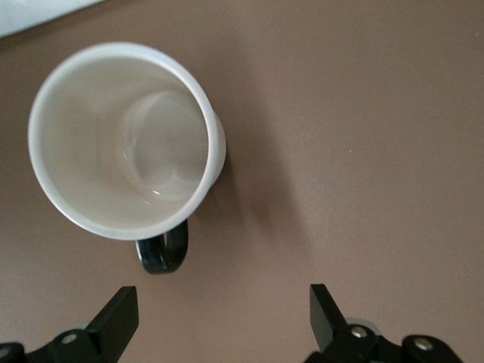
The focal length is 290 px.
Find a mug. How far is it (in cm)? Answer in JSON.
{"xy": [125, 140], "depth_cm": 22.8}
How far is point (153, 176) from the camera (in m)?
0.228
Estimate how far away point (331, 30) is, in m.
0.214
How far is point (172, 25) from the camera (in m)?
0.218
